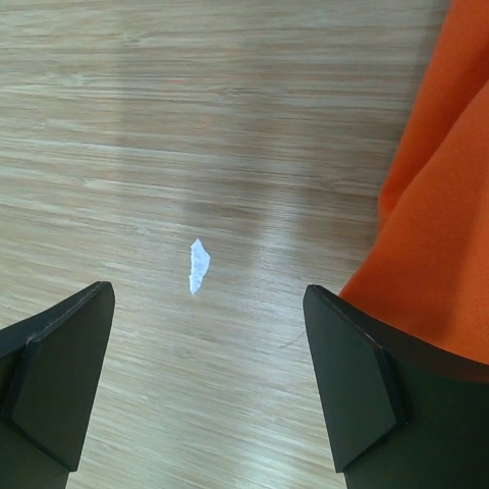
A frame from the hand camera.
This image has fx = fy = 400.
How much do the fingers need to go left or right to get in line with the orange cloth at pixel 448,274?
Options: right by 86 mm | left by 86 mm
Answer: right by 86 mm
